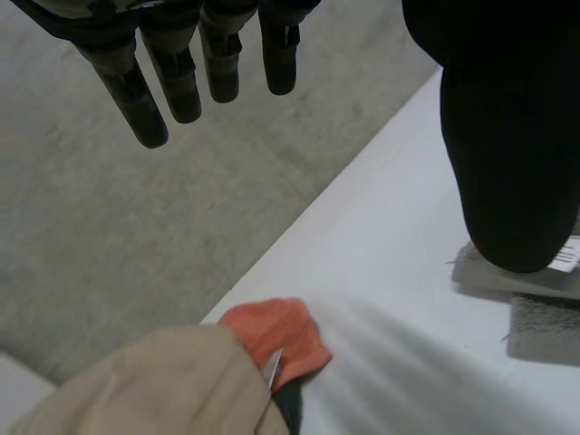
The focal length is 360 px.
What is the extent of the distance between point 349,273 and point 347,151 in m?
0.41

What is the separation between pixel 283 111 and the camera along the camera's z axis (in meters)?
0.72

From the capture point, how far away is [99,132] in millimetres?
613

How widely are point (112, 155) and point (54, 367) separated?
38.9cm

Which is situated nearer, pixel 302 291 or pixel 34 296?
pixel 302 291

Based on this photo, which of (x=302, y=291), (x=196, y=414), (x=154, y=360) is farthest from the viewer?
(x=302, y=291)

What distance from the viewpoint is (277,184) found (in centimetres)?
72.6

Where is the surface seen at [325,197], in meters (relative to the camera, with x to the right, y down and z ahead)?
(0.069, -0.047, 0.711)

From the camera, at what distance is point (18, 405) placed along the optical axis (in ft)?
1.72

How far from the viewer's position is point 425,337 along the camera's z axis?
0.28m

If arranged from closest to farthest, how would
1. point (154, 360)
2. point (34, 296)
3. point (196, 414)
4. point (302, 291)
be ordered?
point (196, 414) < point (154, 360) < point (302, 291) < point (34, 296)

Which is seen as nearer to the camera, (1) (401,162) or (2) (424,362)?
(2) (424,362)

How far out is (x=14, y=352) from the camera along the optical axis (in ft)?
1.97

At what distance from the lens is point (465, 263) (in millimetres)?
292

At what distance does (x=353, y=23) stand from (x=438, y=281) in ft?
2.11

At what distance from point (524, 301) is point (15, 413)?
65.8cm

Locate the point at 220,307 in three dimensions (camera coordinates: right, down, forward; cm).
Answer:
(-13.3, 16.5, 67.2)

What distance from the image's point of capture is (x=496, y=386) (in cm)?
21.2

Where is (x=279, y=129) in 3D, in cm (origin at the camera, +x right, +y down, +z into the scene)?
(-2.3, -18.4, 71.7)

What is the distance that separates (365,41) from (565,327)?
712mm

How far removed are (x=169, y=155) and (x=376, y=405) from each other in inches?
21.67

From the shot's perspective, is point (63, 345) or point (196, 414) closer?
point (196, 414)

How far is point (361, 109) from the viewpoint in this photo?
0.77 m
